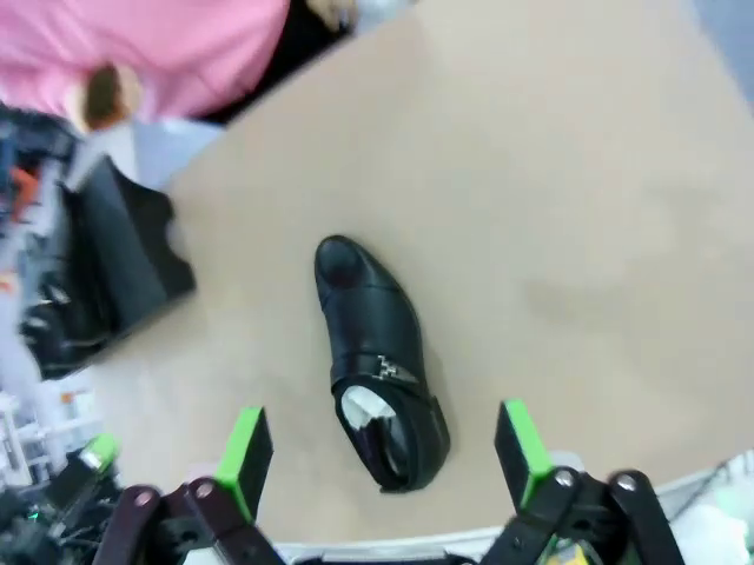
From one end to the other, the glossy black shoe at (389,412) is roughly 266 mm.
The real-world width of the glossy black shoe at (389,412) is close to 91 mm.
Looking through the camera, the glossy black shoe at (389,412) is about 376 mm away.
